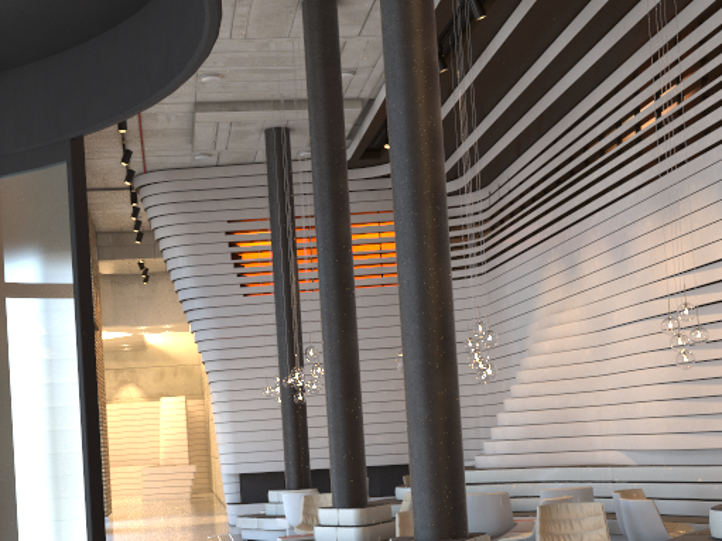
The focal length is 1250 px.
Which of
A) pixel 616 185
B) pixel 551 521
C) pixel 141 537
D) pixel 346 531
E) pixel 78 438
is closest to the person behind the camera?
pixel 78 438

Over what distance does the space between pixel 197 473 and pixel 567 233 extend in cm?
2534

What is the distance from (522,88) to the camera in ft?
52.0

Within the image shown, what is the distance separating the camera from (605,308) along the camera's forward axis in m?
14.8

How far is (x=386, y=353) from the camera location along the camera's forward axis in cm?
2106

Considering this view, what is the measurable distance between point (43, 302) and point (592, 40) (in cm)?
1084

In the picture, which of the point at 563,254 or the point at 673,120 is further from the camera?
the point at 563,254

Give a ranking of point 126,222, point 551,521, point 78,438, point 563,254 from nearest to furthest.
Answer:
1. point 78,438
2. point 551,521
3. point 563,254
4. point 126,222

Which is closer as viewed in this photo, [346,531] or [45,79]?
[45,79]

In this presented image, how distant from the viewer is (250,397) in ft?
69.8

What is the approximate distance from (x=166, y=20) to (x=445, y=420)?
17.1 feet

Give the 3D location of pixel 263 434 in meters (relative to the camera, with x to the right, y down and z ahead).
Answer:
(-1.68, 2.82, 21.22)

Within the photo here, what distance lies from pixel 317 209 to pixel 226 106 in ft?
16.2

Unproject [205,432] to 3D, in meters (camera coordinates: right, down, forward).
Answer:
(-4.98, 5.20, 39.47)

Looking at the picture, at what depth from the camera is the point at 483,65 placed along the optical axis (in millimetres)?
15293

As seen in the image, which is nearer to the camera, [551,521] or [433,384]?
[433,384]

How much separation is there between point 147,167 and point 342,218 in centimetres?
892

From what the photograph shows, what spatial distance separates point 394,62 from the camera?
8.69 metres

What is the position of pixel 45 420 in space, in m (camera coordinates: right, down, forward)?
(-1.03, 0.49, 4.02)

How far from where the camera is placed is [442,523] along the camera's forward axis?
27.0 ft

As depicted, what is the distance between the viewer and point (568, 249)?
16.2 m

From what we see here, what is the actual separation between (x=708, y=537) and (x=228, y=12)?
840cm

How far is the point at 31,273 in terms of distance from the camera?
4097mm
